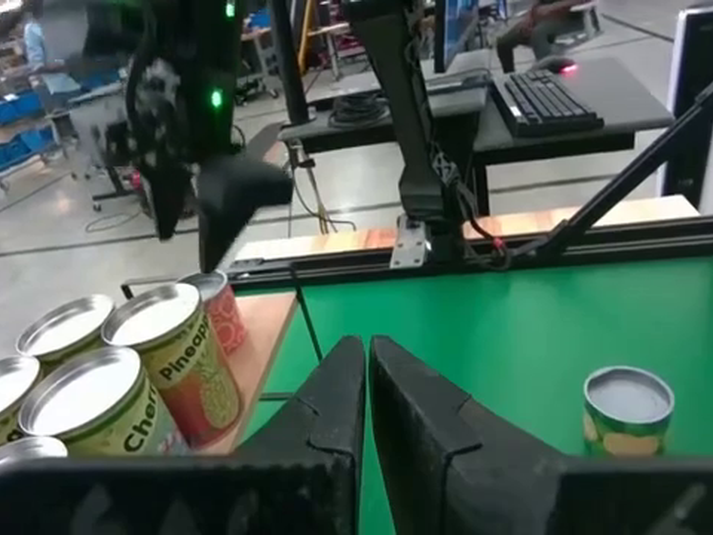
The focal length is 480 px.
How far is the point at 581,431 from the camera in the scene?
1.500ft

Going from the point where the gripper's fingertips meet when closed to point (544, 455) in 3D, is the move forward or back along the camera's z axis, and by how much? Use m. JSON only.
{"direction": "back", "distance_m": 0.052}

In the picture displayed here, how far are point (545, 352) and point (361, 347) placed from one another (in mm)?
507

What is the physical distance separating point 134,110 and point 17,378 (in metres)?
0.182

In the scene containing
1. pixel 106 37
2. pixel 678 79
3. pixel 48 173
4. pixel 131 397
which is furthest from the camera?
pixel 48 173

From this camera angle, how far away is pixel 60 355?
11.52 inches

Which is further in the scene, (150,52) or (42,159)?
(42,159)

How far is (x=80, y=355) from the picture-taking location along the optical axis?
277mm

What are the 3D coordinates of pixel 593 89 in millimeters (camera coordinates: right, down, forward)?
(534, -402, 1126)

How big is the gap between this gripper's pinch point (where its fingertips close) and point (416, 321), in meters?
0.544

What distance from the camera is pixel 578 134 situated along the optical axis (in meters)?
0.957

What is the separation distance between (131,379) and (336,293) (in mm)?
499

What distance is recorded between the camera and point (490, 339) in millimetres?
588

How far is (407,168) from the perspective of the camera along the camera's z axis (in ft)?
2.113

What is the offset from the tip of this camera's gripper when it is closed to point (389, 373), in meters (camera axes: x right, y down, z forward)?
(0.004, -0.002, -0.025)

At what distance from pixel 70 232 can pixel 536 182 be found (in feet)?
11.670

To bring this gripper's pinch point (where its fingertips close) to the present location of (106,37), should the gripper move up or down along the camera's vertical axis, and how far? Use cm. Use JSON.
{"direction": "up", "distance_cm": 15.8}

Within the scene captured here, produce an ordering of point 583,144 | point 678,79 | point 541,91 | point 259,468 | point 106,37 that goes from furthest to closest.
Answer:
point 678,79, point 541,91, point 583,144, point 106,37, point 259,468

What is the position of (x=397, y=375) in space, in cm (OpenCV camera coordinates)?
(0.7, 1.9, 8.4)

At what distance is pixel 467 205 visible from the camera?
2.292 feet

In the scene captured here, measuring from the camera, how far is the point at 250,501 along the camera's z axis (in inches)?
1.37

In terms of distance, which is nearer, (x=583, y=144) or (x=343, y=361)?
(x=343, y=361)

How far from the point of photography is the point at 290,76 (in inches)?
42.56

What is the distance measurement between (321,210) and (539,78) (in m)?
0.661

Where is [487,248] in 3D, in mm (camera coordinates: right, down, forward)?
(195, -28, 737)

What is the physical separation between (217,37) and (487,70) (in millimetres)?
963

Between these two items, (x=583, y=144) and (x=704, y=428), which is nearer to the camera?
(x=704, y=428)
